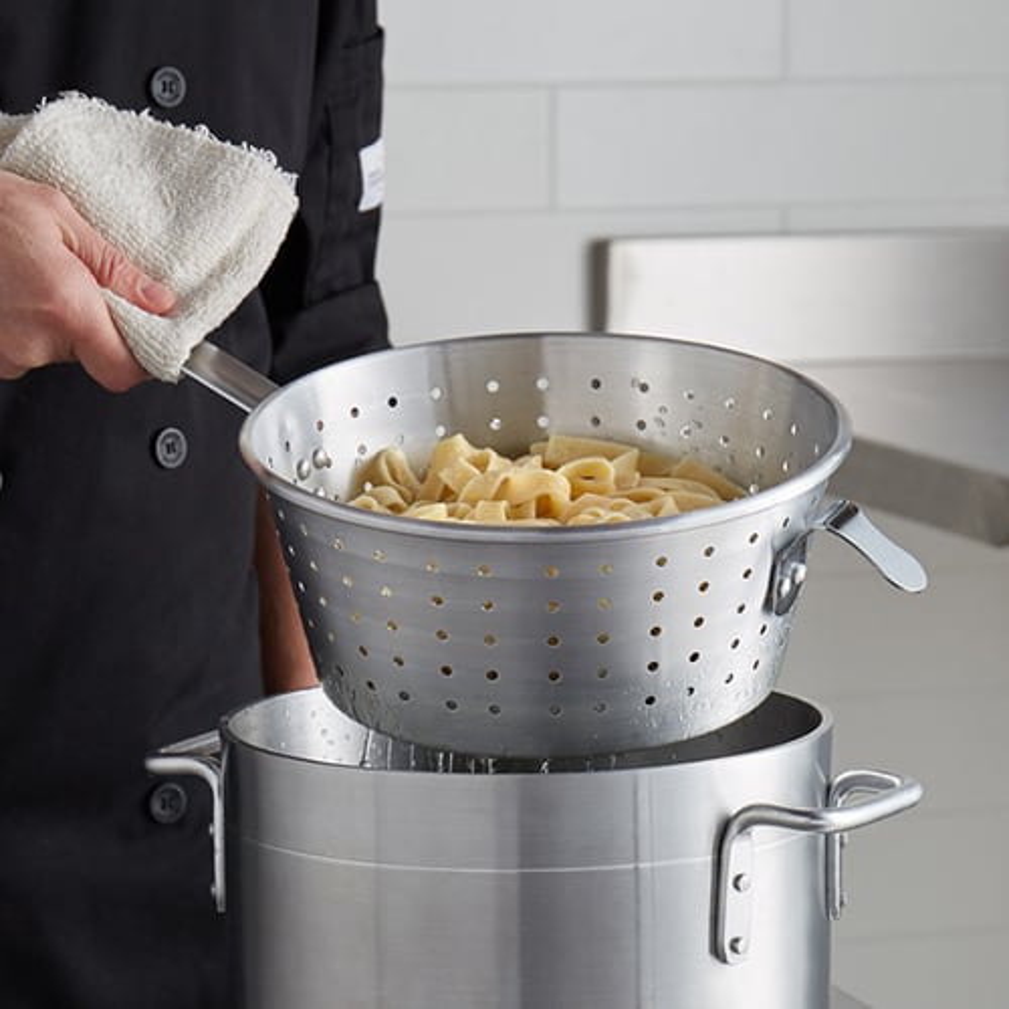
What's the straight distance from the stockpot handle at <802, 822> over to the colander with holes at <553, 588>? 0.15 meters
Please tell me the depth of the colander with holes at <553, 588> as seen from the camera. 1.44 meters
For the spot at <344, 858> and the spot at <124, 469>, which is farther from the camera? the spot at <124, 469>
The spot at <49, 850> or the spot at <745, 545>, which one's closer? the spot at <745, 545>
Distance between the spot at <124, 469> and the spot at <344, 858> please 0.65 meters
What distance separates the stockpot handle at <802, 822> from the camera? 1.48 meters
